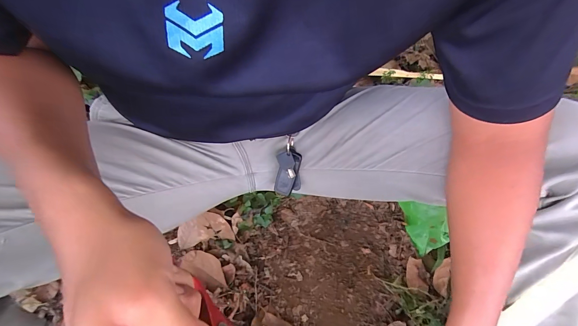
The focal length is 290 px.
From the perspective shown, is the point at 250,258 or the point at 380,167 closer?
the point at 380,167

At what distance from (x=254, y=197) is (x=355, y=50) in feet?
1.396

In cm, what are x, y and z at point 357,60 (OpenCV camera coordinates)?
(5.8, -8.7, 24.9)

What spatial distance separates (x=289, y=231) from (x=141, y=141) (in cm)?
37.6

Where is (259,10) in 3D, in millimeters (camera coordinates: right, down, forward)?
(-21, -109, 210)

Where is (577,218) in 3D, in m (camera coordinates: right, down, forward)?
(0.333, 0.064, 0.337)

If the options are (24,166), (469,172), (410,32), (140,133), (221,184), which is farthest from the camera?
(221,184)

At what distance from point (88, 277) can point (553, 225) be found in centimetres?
46.0

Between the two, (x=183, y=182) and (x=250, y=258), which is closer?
(x=183, y=182)

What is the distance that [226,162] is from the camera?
1.394 feet

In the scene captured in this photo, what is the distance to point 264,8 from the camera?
210 mm

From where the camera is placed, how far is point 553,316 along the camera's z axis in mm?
352

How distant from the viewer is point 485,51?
23.7 centimetres

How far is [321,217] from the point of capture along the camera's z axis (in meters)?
0.682

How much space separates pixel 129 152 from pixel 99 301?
0.261 m

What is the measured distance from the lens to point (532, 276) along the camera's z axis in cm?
35.9

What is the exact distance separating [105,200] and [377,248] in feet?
1.872

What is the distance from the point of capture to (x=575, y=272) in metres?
0.353

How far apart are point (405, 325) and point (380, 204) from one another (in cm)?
24.7

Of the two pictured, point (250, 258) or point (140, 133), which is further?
point (250, 258)

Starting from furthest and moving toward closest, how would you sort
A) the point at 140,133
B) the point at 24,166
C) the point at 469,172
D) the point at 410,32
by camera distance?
the point at 140,133
the point at 469,172
the point at 410,32
the point at 24,166

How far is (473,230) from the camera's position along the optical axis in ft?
1.019

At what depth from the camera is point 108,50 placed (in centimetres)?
21.4
